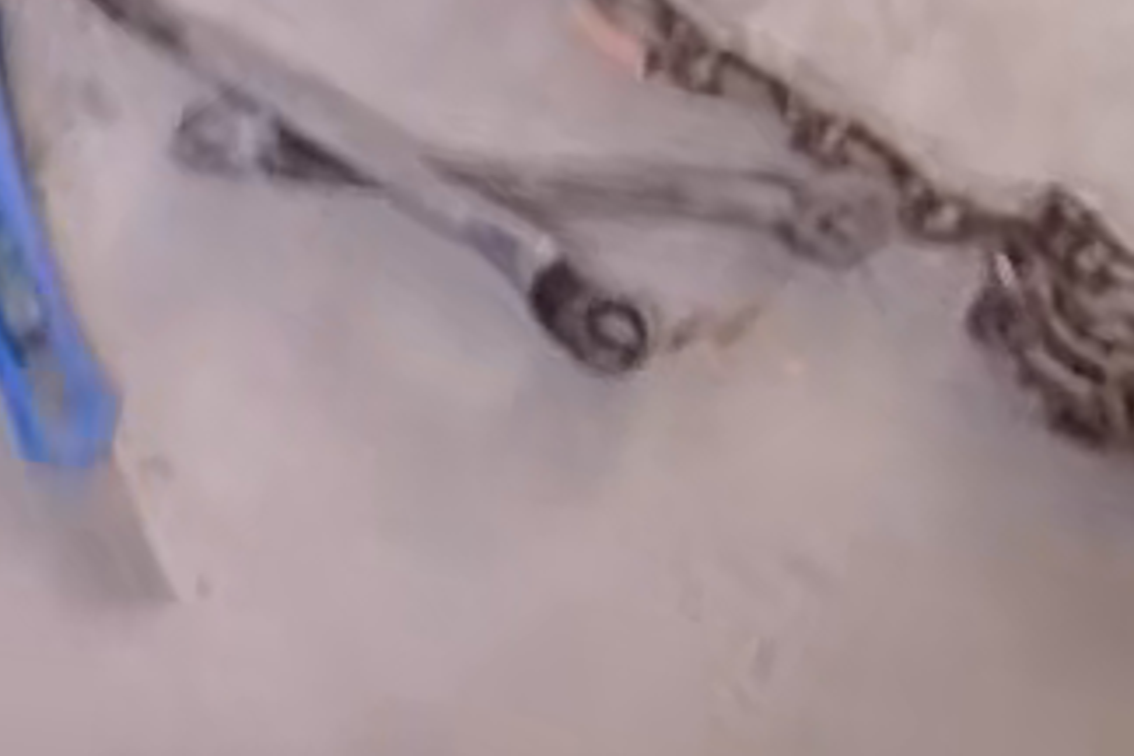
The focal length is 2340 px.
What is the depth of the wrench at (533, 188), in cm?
75.5
